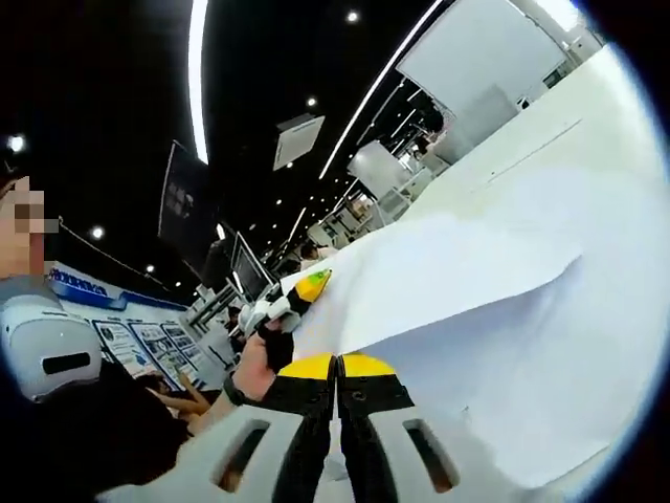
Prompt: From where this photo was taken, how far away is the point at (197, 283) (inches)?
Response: approx. 172.9 in

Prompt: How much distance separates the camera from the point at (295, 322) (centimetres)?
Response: approx. 27.7 cm

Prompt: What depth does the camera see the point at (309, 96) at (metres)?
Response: approx. 2.679 m

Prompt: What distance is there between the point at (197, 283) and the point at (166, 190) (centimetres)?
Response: approx. 452.2 cm

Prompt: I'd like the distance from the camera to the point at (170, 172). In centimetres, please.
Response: approx. 68.2 cm

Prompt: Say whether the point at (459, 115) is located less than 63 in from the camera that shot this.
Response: yes

